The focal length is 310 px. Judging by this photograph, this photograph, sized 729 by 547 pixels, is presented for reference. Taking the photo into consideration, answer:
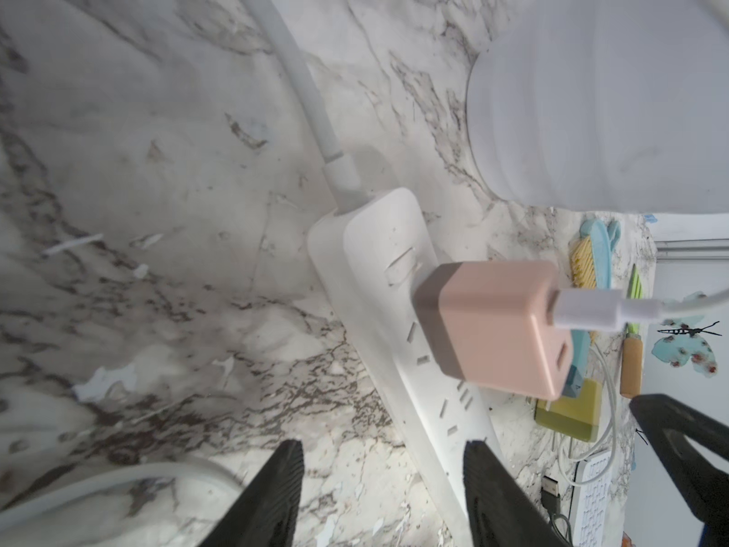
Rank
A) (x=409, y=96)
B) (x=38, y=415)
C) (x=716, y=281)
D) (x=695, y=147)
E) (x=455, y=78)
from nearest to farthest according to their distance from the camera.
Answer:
1. (x=38, y=415)
2. (x=695, y=147)
3. (x=409, y=96)
4. (x=455, y=78)
5. (x=716, y=281)

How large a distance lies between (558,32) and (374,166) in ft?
0.30

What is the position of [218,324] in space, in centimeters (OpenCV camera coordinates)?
(-4.7, 1.6, 10.2)

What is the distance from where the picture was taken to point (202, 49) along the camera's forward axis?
9.7 cm

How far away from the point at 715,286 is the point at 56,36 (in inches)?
36.35

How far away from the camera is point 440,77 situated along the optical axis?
0.17 meters

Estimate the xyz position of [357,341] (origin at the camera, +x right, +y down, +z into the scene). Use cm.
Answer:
(-0.3, 2.7, 13.0)

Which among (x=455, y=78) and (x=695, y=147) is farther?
(x=455, y=78)

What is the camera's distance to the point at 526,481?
0.25 metres

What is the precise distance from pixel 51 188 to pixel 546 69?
0.17m

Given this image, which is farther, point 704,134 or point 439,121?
point 439,121

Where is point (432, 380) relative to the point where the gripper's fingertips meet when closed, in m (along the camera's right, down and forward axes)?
(0.024, -0.009, 0.034)

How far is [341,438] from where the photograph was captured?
0.13 metres

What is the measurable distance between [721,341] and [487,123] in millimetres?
759

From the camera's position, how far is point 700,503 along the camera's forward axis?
114mm

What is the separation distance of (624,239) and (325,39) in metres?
0.50

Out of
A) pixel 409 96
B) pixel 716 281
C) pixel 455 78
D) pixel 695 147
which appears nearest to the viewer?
pixel 695 147

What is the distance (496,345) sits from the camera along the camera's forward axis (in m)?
0.10

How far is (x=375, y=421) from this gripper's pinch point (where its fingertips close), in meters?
0.05

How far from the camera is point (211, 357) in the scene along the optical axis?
10.1 cm

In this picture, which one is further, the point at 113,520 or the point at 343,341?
the point at 343,341

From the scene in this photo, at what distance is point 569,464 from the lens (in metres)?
0.32

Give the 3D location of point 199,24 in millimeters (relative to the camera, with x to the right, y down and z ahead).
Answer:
(-49, -70, 96)

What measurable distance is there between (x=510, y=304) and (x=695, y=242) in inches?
31.65

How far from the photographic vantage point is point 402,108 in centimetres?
14.8

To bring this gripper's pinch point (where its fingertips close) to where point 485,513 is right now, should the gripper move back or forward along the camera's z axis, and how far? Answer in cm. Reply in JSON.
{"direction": "back", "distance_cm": 2.8}

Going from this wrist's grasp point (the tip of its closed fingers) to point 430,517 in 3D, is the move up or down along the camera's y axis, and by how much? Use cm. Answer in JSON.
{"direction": "down", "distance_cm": 8.0}
